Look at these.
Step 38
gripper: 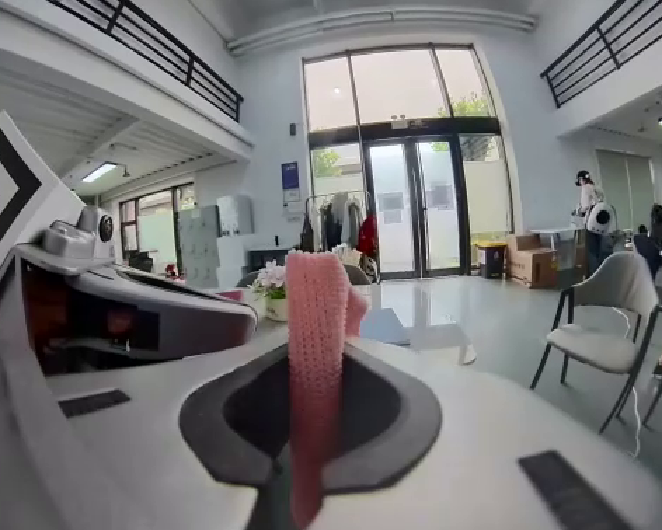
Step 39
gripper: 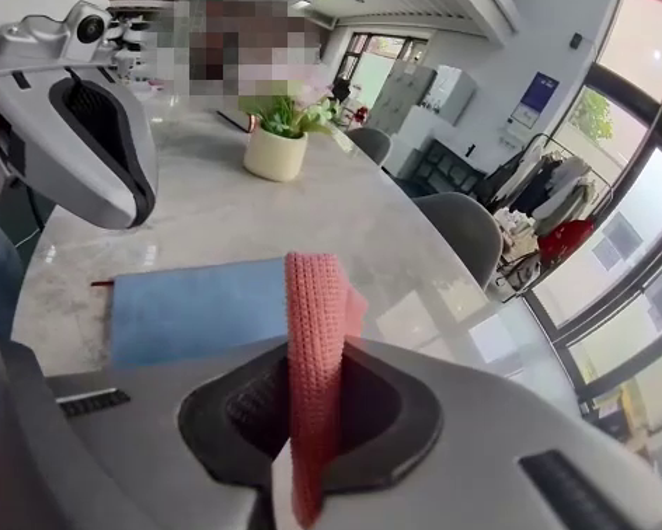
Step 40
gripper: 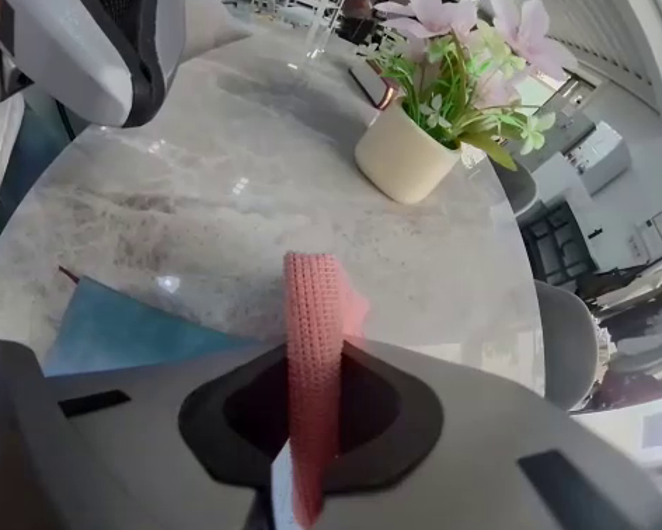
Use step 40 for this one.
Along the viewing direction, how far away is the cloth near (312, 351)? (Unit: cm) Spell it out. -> Eight centimetres.
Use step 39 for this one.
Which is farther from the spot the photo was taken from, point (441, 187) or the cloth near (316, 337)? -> Point (441, 187).
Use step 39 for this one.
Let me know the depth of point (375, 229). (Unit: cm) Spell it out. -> Thirty-seven centimetres.
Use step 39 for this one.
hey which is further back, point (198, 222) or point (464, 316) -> Point (464, 316).
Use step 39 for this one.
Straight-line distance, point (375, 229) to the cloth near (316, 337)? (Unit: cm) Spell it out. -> Thirty-one centimetres.
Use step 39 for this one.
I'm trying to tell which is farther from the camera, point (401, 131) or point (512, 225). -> Point (401, 131).
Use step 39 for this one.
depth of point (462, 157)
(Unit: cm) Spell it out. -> Two hundred nineteen centimetres.
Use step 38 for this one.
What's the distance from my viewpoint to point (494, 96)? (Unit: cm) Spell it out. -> Two hundred fifty-three centimetres.
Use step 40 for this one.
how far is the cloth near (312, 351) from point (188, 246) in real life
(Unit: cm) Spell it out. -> Eleven centimetres.
